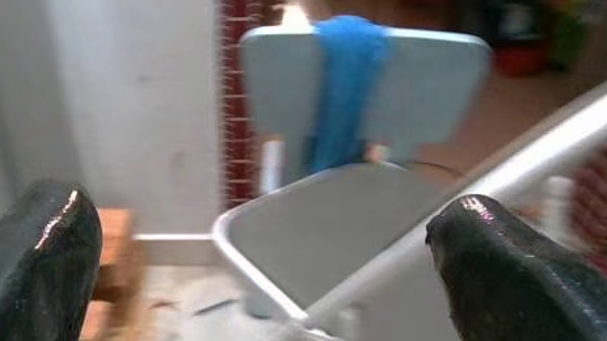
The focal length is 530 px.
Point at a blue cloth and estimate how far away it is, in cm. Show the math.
Position in the image: (354, 43)
Edges: (346, 163), (353, 16)
Apparent span = sqrt((353 - 346)**2 + (163 - 16)**2) = 147 px
Actual span ~ 23.7 cm
Distance = focal length * actual span / apparent span = 530 * 23.7 / 147 = 85.4 cm
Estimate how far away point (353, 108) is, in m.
0.85
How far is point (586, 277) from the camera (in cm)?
6.9
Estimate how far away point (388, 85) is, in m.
0.84
